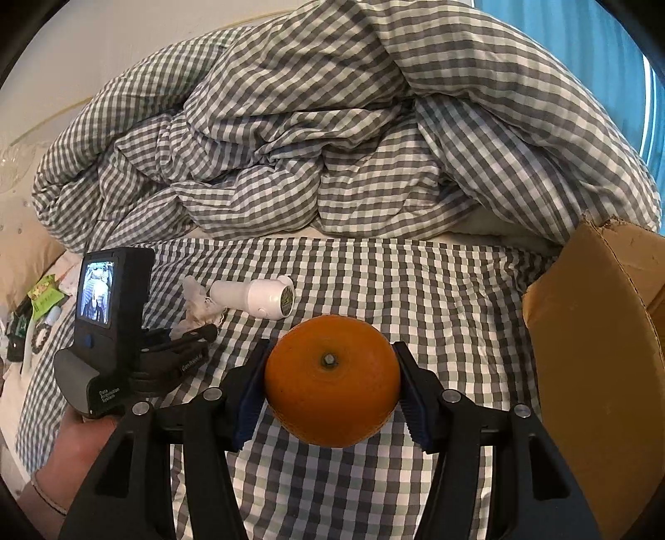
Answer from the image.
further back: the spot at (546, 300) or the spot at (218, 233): The spot at (218, 233)
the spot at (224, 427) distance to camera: 62 mm
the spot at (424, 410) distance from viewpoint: 69 mm
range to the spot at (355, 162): 322 mm
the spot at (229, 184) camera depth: 381 mm
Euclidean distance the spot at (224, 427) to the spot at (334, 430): 38 mm
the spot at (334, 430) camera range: 80 mm
